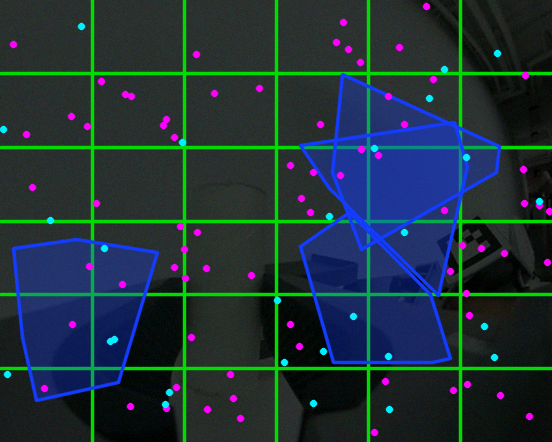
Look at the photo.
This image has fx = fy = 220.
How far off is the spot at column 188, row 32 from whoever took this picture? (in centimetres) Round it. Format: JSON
{"answer_cm": 23}

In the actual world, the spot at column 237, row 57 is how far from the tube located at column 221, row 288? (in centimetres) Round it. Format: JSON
{"answer_cm": 33}

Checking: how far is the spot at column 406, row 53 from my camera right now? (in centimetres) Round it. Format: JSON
{"answer_cm": 58}

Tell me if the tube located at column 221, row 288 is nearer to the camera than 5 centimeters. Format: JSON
{"answer": false}

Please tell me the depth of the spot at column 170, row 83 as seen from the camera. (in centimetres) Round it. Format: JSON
{"answer_cm": 22}

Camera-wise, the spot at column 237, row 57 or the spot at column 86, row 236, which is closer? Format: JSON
{"answer": "spot at column 86, row 236"}

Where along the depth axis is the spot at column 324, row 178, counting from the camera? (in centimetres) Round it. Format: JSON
{"answer_cm": 36}

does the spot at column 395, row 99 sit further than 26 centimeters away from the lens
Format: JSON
{"answer": true}

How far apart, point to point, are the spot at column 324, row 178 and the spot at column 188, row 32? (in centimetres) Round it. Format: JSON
{"answer_cm": 32}

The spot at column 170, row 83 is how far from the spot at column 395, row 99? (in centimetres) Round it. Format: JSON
{"answer_cm": 55}

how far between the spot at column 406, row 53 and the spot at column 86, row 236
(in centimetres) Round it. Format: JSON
{"answer_cm": 96}

